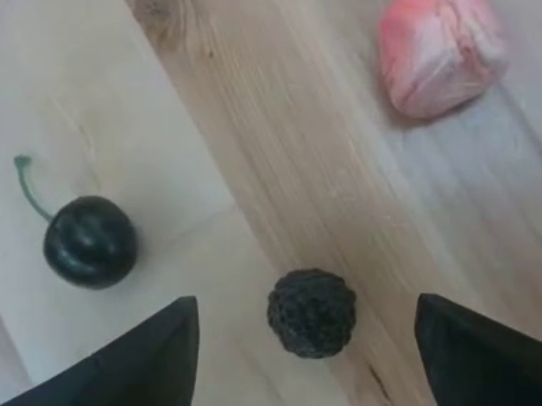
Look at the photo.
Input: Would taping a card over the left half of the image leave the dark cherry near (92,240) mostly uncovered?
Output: no
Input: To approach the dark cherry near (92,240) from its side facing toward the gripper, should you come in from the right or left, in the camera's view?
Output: right
